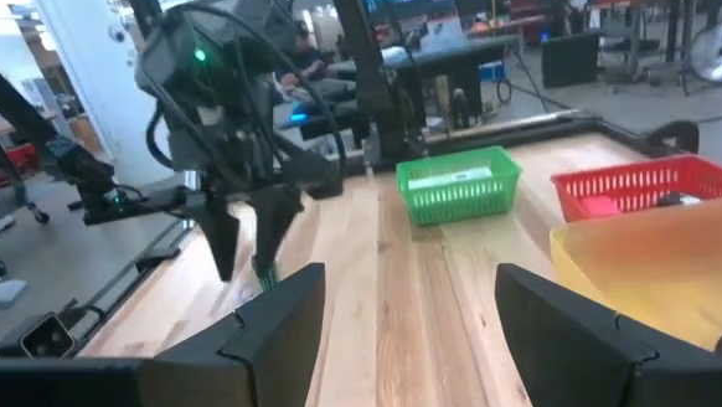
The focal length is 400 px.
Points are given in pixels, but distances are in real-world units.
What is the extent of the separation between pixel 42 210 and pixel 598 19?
593.7 cm

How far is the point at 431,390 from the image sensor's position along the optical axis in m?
0.289

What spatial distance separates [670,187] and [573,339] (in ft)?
1.495

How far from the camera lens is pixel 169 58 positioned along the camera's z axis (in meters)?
0.346

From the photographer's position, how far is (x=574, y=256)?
1.091 ft

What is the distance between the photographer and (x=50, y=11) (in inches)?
129.23

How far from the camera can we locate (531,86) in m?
4.629

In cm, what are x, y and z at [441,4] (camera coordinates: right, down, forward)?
(21.1, -52.4, 105.7)

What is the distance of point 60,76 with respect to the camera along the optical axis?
3.663m

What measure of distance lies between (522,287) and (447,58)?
1.177m

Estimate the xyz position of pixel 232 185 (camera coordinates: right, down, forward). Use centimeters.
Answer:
(-11.9, -1.7, 37.8)

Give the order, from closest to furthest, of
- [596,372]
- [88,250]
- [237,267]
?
[596,372], [237,267], [88,250]

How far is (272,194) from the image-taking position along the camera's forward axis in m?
0.371

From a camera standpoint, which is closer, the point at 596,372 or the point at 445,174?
the point at 596,372

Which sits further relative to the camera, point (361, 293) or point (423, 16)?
point (423, 16)

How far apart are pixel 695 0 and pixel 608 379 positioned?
5324 millimetres

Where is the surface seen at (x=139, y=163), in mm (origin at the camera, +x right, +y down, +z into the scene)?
(-2017, -367, 3719)

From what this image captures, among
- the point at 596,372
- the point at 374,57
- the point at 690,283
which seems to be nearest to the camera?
the point at 596,372

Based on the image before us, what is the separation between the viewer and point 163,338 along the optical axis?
42.0cm

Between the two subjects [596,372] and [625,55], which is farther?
[625,55]

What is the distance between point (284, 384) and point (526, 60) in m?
5.168

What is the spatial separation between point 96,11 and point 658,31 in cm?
530.0

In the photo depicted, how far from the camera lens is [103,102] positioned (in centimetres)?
353.9
